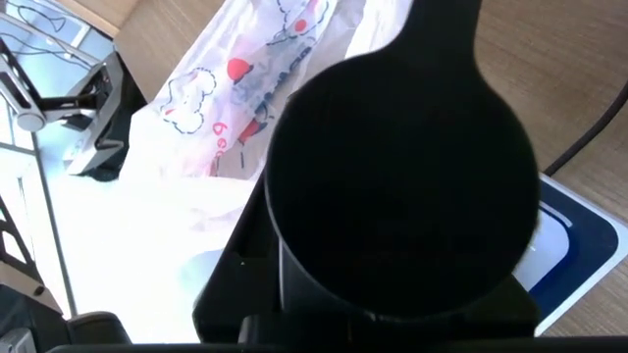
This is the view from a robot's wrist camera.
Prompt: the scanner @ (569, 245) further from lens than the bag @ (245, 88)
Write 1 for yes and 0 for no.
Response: 0

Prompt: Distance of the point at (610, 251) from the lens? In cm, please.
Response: 13.6 centimeters.

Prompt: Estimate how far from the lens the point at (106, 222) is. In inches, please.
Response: 65.9 inches.

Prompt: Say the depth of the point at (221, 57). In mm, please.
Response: 344 millimeters.

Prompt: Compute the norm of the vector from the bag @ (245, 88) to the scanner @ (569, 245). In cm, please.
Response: 31.9 centimeters.

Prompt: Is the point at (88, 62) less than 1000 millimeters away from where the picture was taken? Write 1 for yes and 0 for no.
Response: 0

